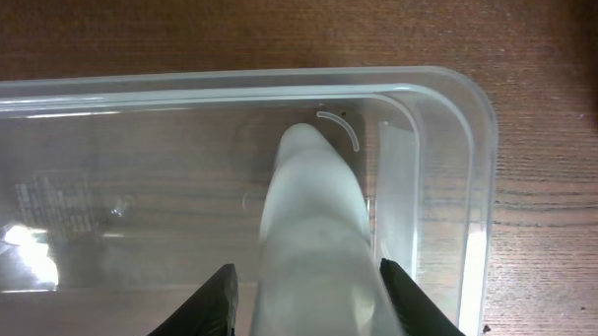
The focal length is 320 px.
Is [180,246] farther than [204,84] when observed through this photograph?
Yes

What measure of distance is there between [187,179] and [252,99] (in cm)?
6.1

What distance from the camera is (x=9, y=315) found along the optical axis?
209 millimetres

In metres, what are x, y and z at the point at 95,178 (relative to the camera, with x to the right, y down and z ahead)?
(-0.120, 0.006, 0.186)

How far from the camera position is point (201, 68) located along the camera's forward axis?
172 millimetres

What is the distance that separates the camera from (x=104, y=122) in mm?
179

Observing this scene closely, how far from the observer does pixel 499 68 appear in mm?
173

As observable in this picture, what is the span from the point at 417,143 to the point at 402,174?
20 millimetres

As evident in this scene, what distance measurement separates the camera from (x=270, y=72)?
0.17m

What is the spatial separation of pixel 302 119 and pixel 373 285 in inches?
4.75

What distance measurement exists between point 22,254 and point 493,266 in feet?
0.97

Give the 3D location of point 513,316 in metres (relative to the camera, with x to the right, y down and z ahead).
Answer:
(0.141, 0.098, 0.210)

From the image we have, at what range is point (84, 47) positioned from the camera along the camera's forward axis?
0.554 ft

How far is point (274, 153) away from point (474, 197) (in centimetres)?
12.2

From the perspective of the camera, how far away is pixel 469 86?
6.90 inches

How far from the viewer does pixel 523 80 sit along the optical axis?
0.17 m

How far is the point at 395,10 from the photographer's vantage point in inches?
6.53

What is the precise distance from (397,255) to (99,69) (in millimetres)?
204

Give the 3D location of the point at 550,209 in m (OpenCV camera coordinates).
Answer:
(0.151, 0.025, 0.192)

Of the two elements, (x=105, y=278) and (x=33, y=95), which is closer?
(x=33, y=95)

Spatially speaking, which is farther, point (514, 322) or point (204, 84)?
point (514, 322)
